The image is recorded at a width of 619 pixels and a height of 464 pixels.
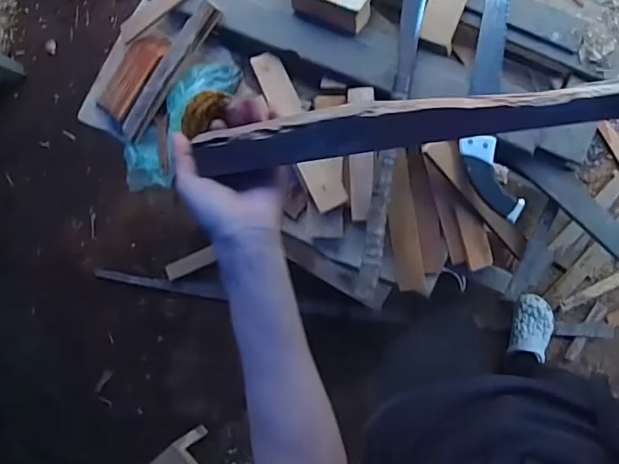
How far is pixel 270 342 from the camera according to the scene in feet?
1.483

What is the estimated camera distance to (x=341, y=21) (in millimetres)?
897

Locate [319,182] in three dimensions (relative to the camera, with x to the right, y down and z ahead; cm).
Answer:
(1.8, -8.5, 92.3)

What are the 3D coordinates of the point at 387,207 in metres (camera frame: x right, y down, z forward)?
(0.127, -0.041, 0.867)

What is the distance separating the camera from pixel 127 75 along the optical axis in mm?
1076

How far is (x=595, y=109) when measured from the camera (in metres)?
0.402

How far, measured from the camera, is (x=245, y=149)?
469 millimetres

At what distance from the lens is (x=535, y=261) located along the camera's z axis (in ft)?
2.878

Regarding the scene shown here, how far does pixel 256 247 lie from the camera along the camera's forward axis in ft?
1.499

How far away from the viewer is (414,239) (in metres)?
0.899

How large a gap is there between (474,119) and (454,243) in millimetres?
487

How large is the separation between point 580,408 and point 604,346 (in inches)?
40.19

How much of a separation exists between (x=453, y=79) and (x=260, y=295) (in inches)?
22.86

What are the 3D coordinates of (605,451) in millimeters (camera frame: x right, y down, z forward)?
(284, 234, 449)

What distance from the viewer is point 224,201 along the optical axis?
0.478m
